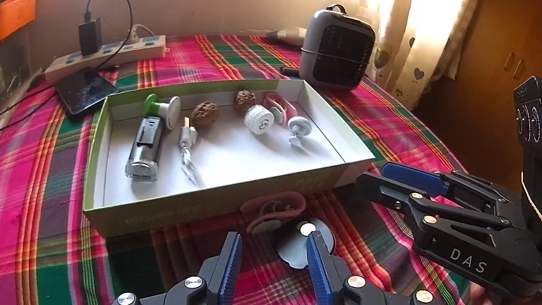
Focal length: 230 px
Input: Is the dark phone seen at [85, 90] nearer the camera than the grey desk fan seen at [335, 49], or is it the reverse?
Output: The dark phone, I think.
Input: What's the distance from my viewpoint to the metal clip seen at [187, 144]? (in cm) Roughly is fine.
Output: That's 20 centimetres.
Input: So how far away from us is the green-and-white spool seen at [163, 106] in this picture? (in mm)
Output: About 196 millimetres from the camera.
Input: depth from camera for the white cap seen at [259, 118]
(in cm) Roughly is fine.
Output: Depth: 22 centimetres.
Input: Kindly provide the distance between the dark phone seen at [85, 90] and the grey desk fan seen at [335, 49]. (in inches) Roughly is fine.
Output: About 15 inches apart.
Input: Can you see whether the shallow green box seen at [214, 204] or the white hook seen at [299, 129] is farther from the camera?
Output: That would be the white hook.
